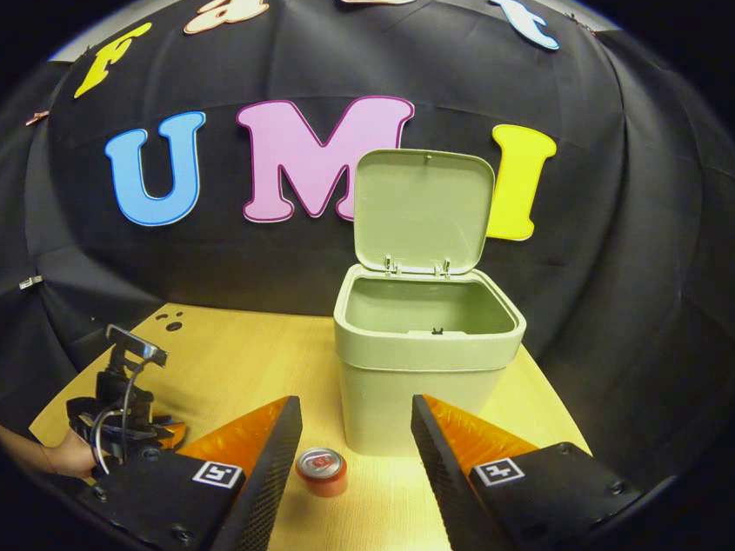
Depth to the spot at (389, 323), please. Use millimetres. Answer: About 483 millimetres from the camera.
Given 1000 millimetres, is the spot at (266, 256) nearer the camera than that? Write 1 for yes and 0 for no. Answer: 1
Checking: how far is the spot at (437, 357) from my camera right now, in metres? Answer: Depth: 0.237 metres.
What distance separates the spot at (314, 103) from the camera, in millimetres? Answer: It's about 438 millimetres away.
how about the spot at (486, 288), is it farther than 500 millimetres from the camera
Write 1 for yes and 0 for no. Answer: 0
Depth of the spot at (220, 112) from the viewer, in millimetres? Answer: The depth is 426 millimetres.
